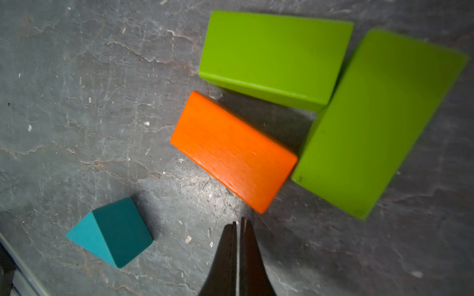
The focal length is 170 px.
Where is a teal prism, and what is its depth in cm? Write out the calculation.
Pixel: (111, 232)
Opposite edges: (92, 210), (132, 259)
Span in the image = sqrt((132 - 92)^2 + (259 - 210)^2) = 63 px
Real span: about 4.2 cm
Distance = focal length * real span / span in the image = 170 * 4.2 / 63 = 11.3 cm
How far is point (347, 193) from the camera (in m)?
0.067
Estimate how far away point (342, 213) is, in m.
0.093
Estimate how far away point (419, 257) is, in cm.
8.3
